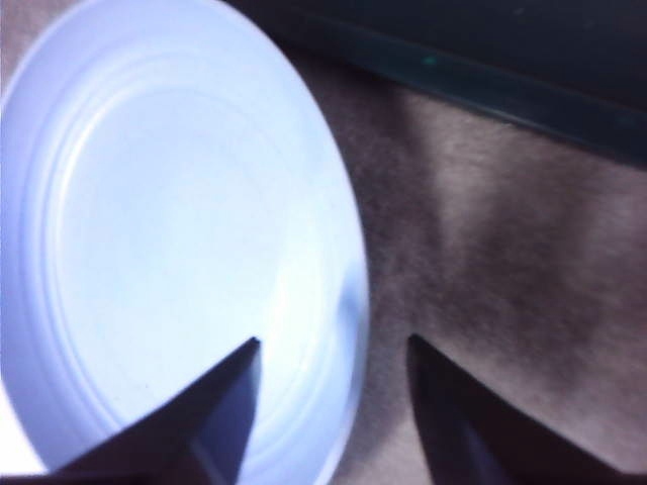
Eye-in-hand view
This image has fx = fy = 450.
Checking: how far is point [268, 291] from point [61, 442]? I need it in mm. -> Best guess: 121 mm.
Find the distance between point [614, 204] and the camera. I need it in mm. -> It's 107 mm away.
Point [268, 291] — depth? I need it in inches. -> I'd say 6.0 in.
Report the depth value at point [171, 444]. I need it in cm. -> It's roughly 7.3 cm from the lens.
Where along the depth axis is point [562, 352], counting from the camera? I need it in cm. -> It's roughly 11.4 cm from the lens.
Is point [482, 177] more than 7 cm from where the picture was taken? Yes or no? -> yes
